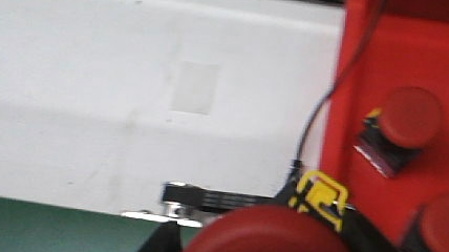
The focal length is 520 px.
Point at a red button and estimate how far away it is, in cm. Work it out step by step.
Position in the image: (410, 118)
Endpoints: (379, 118), (442, 118)
Span in the image = 442 - 379 = 63 px
Physical span: about 3.5 cm
Depth = focal length * physical span / span in the image = 520 * 3.5 / 63 = 28.9 cm
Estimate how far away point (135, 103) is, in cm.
38.4
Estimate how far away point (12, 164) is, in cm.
36.8
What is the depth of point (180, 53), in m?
0.40
